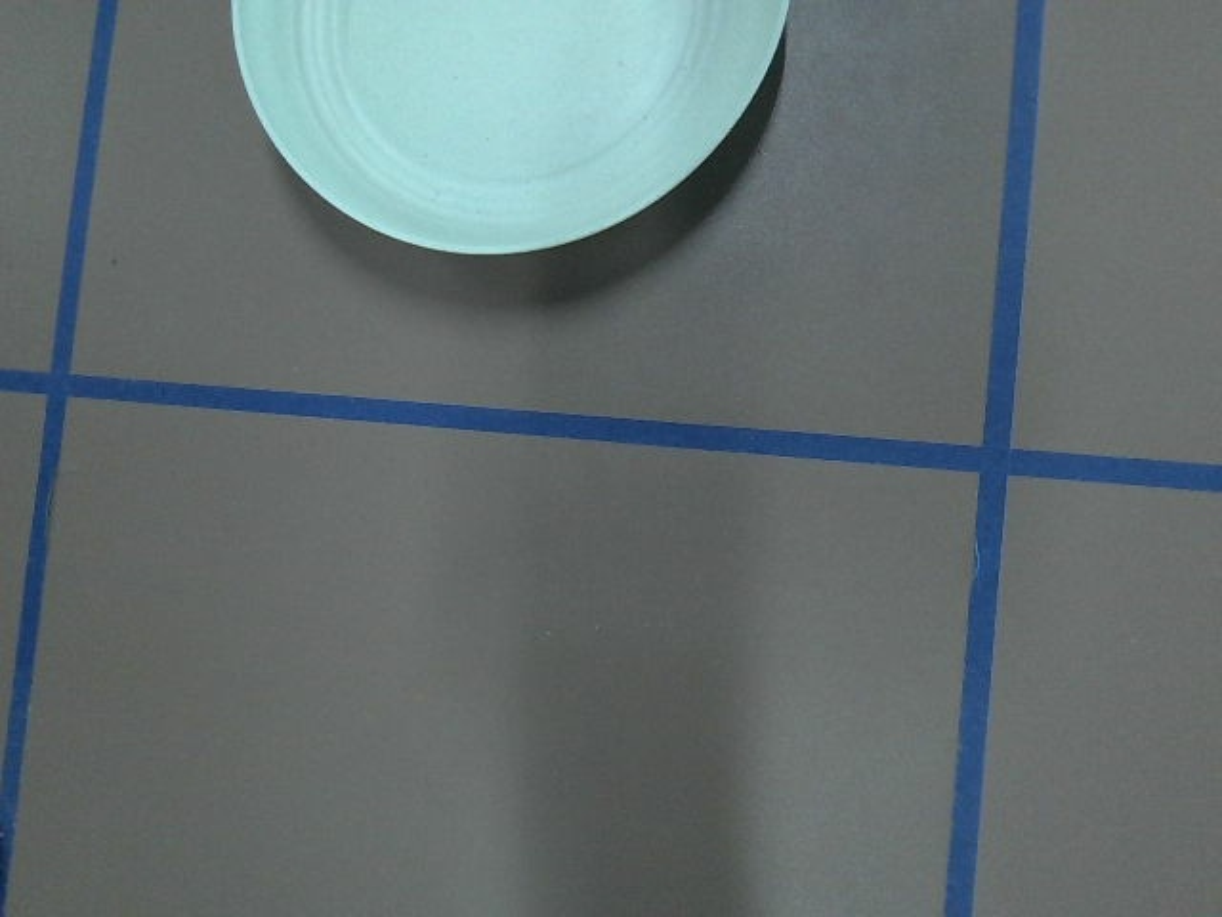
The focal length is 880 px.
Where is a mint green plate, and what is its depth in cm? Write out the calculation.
Location: (464, 125)
Opposite edges: (264, 127), (730, 127)
Apparent size = 730 − 264 = 466 px
Actual size ≈ 18.9 cm
Distance = focal length × actual size / apparent size = 880 × 18.9 / 466 = 35.7 cm
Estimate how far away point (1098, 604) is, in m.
0.336
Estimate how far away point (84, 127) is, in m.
0.407
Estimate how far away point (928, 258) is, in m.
0.349
